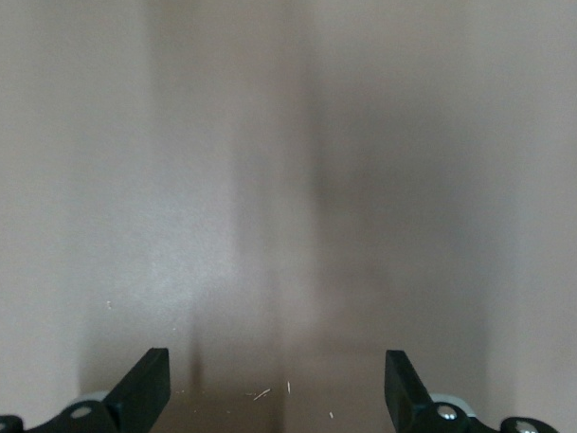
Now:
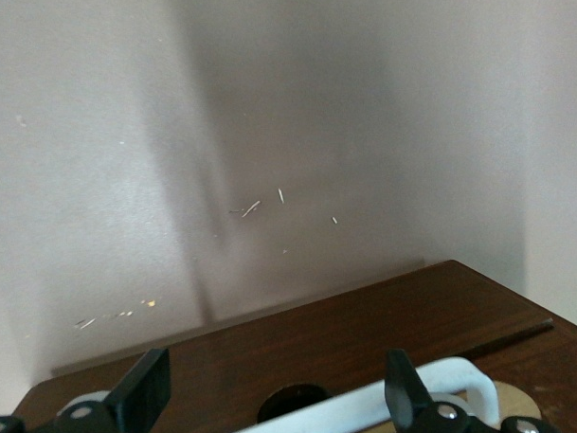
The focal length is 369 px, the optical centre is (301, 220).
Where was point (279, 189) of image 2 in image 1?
[288, 382]
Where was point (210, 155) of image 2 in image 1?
[237, 347]
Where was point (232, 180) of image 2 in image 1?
[251, 369]
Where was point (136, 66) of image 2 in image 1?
[197, 275]
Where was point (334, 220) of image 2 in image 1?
[331, 415]
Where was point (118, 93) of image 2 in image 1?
[179, 292]
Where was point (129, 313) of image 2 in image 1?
out of view
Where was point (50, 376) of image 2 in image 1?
out of view
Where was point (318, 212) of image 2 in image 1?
[318, 406]
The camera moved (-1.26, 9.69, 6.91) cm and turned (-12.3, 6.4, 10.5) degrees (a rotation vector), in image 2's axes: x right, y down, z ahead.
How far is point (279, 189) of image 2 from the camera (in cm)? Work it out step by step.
In image 1: (288, 382)
Lens distortion: small
Without the rotation = (288, 382) rotated by (12.3, -6.4, -10.5) degrees = (270, 299)
Parallax in y = 299 - 189 = 110 px
Pixels from centre = 299 - 220 = 79 px
Depth = (focal length × move down - pixels from centre × move ahead) / parallax = (369 × 9.69 - 79 × 6.91) / 110 = (3575.61 - 545.89) / 110 = 3029.72 / 110 = 27.5 cm
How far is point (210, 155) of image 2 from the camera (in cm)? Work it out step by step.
In image 1: (237, 347)
Lens distortion: small
Without the rotation = (237, 347) rotated by (12.3, -6.4, -10.5) degrees = (215, 278)
Parallax in y = 278 - 155 = 123 px
Pixels from centre = 278 - 220 = 58 px
Depth = (focal length × move down - pixels from centre × move ahead) / parallax = (369 × 9.69 - 58 × 6.91) / 123 = (3575.61 - 400.78) / 123 = 3174.83 / 123 = 25.8 cm
